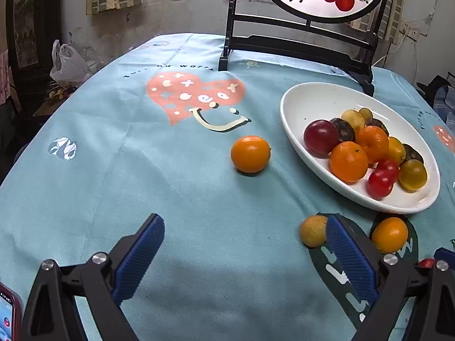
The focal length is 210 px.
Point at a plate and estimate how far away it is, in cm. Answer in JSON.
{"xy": [306, 103], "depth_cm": 30.5}
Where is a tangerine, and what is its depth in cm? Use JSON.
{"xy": [250, 151], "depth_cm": 19.8}
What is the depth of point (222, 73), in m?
0.36
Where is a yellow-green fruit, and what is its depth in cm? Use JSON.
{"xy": [313, 226], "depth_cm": 15.6}
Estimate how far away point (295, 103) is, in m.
0.29
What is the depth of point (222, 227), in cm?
16.8
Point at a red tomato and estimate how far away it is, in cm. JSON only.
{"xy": [380, 183], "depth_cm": 18.1}
